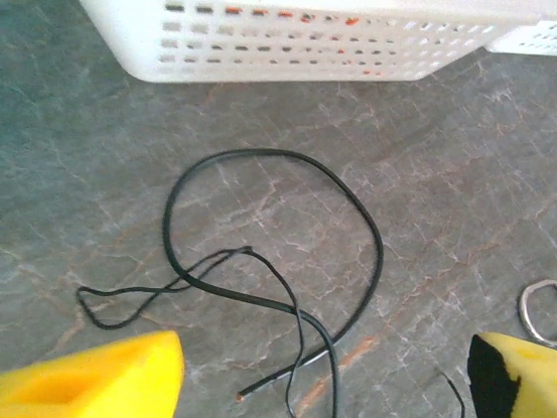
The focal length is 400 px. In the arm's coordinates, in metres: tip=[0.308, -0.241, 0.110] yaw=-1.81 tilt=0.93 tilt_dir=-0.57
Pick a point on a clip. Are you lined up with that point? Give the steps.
Clip: at (554, 314)
Spot straight below the gripper: (239, 366)
Offset right in the image ≈ 0.198 m
Offset up in the image ≈ 0.031 m
Image right, in the arm's axes = (cos(yaw), sin(yaw)) = (cos(-1.81), sin(-1.81)) = (-0.237, -0.972)
Image up, in the arm's axes = (-sin(yaw), cos(yaw)) = (0.972, -0.237)
Move = offset right × image right + offset up × image up = 0.198 × (-0.237, -0.972) + 0.031 × (0.972, -0.237) = (-0.017, -0.200) m
Target = tip + move = (0.308, -0.241) + (-0.017, -0.200) = (0.291, -0.441) m
Length of the move = √((-0.017)² + (-0.200)²) = 0.201 m
Lined up (within 0.02 m)? 0.201 ≥ 0.02, so no
